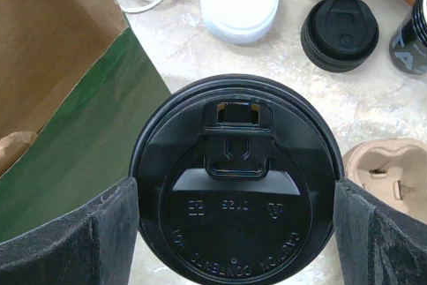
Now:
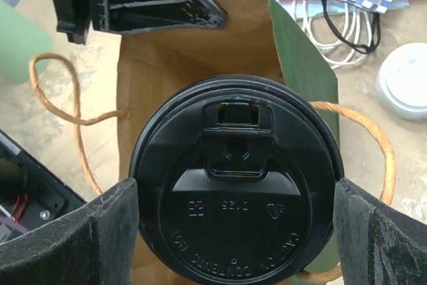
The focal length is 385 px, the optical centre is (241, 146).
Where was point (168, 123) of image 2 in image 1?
moved
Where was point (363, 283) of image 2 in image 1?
on the gripper
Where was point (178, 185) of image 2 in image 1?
moved
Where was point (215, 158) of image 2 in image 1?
moved
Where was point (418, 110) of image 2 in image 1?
[252, 32]
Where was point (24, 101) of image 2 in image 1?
out of view
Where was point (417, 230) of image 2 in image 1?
on the gripper
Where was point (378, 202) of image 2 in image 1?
on the gripper
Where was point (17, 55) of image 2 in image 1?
out of view
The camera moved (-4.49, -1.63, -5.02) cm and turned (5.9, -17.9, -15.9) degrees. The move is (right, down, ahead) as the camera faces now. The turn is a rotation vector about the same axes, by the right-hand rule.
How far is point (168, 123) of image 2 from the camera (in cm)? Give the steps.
Same point in image 1: it moved, so can't triangulate
Depth by eye ≈ 14.0 cm
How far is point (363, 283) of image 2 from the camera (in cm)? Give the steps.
Same point in image 1: it moves with the camera, so can't triangulate
Depth by eye ≈ 11.0 cm
